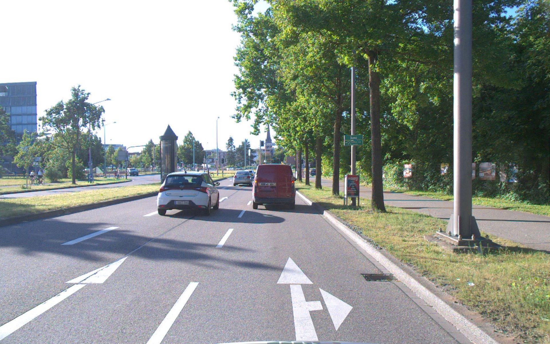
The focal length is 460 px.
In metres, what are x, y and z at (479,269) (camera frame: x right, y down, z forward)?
(2.80, 1.33, 6.46)

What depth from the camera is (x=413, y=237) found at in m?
9.45

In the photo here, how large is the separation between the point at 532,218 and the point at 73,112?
4973 centimetres

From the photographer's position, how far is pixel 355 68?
63.3 ft

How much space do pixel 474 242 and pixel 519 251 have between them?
91 centimetres

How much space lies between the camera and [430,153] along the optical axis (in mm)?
27175

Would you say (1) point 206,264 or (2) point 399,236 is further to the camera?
(2) point 399,236

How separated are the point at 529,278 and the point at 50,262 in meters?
7.26

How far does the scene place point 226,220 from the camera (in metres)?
14.2

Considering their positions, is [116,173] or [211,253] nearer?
[211,253]

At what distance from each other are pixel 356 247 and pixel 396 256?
1800mm

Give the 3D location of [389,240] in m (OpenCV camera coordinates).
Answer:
(2.18, 1.34, 9.16)

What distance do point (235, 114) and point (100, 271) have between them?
30.1 m

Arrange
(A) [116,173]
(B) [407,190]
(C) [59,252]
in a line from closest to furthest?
(C) [59,252], (B) [407,190], (A) [116,173]

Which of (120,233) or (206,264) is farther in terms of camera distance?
(120,233)

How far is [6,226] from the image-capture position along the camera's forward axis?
12385 millimetres

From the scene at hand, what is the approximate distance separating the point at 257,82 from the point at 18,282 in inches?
1055

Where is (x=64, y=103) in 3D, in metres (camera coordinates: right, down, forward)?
(-23.65, -6.93, 51.00)

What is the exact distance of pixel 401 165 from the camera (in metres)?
31.6

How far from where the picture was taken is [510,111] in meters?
17.8

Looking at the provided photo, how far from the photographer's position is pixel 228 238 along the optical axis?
10.4 meters

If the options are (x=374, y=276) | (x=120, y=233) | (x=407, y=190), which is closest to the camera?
(x=374, y=276)

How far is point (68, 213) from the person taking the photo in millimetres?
15971
